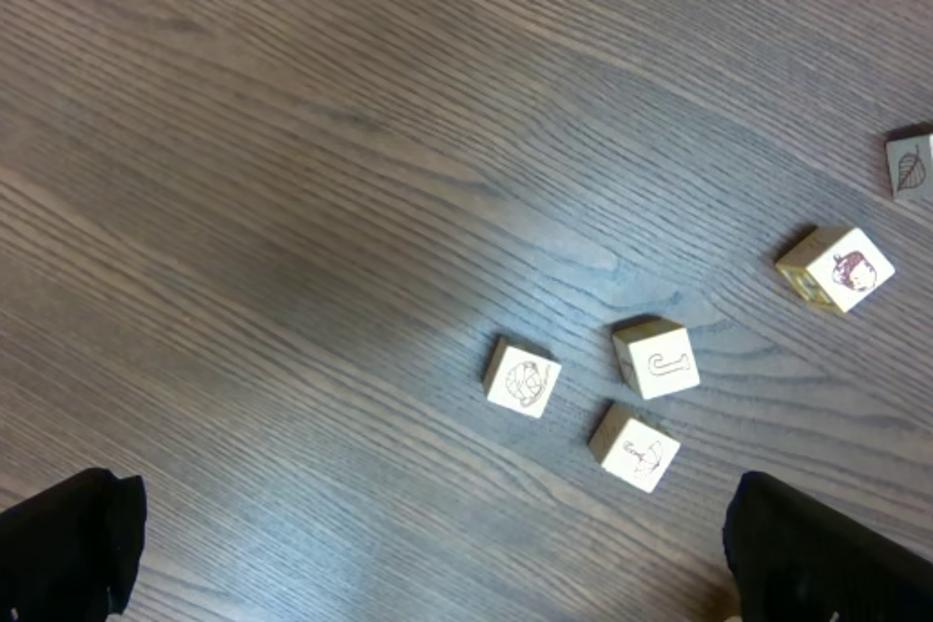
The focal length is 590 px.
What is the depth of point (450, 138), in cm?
31.1
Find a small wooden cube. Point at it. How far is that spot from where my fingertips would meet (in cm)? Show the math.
Where the fingertips would meet: pixel (407, 505), depth: about 9.5 cm
Small wooden cube: pixel (633, 447), depth: about 29.6 cm
Forward = object depth - fingertip depth = 29.6 - 9.5 = 20.1 cm
Right of the fingertips: about 11.2 cm
Down from the fingertips: about 4.2 cm
Total distance = sqrt(forward^2 + right^2 + down^2) = sqrt(20.1^2 + 11.2^2 + 4.2^2) = 23.4 cm
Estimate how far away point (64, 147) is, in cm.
32.3
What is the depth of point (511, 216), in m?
0.315
